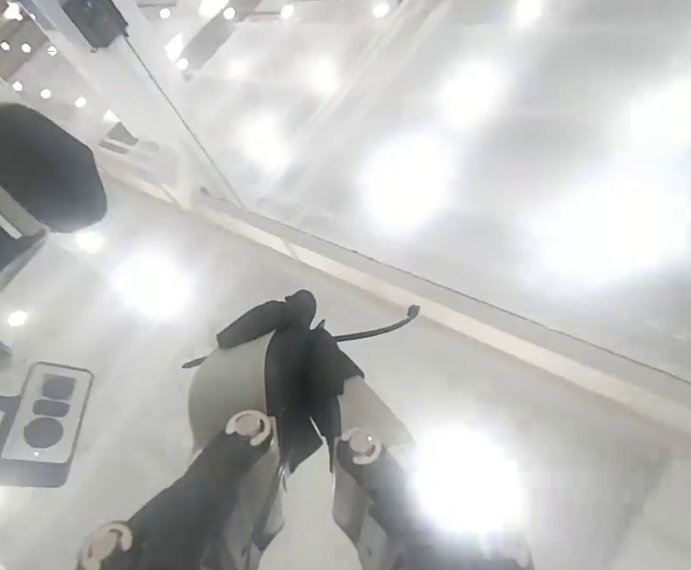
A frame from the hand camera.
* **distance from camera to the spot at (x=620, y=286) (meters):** 5.55
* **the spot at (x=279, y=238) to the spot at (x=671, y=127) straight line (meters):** 5.95
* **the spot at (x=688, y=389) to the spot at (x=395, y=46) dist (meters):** 8.16
